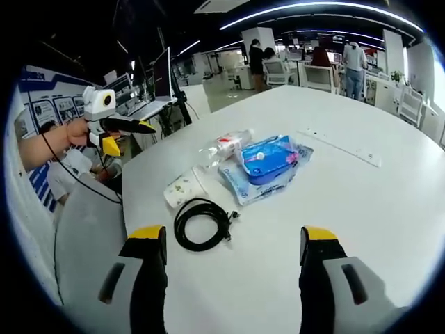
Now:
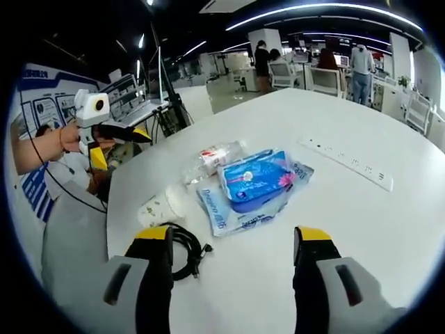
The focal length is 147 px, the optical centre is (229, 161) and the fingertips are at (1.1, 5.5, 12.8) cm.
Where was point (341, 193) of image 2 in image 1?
[336, 168]
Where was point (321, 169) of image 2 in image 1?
[319, 151]
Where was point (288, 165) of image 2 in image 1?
[292, 146]
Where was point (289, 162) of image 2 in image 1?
[293, 144]
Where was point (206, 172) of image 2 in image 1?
[223, 155]
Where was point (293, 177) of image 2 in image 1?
[297, 156]
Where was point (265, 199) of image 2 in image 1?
[276, 173]
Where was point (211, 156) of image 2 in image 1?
[227, 142]
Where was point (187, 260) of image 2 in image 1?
[217, 228]
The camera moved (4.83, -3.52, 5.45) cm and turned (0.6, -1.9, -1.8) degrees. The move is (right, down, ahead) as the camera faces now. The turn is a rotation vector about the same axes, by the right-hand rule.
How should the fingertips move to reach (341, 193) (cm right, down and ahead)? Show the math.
Same point in image 1: (336, 168)
Lens distortion: too large to triangulate
Estimated depth ≈ 22.2 cm
Right of the camera ≈ 21.6 cm
Down from the camera ≈ 6.1 cm
From the fingertips = (right, down, depth) - fingertips = (21.6, 6.1, 22.2) - (1.1, 5.5, 12.8) = (20.5, 0.6, 9.4) cm
Between the fingers? no
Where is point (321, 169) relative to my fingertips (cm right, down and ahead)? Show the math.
Same point in image 1: (319, 151)
Lens distortion: too large to triangulate
Estimated depth ≈ 28.2 cm
Right of the camera ≈ 20.4 cm
Down from the camera ≈ 1.7 cm
From the fingertips = (right, down, depth) - fingertips = (20.4, 1.7, 28.2) - (1.1, 5.5, 12.8) = (19.3, -3.8, 15.4) cm
Between the fingers? no
